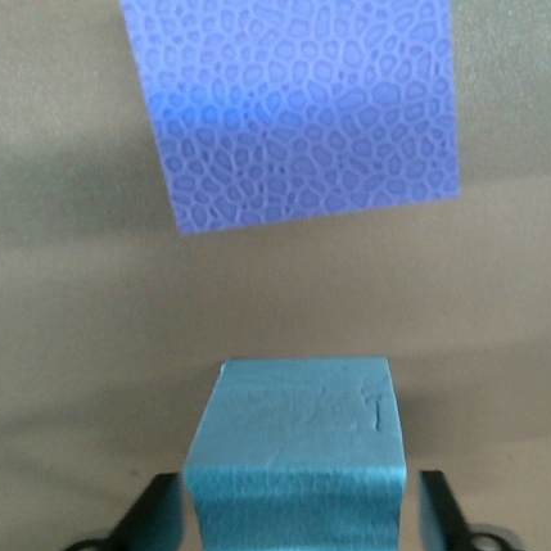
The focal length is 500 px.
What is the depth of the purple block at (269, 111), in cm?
9.8
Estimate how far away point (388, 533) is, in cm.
13.3
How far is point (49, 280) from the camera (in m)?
0.169
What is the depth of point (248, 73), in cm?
9.5
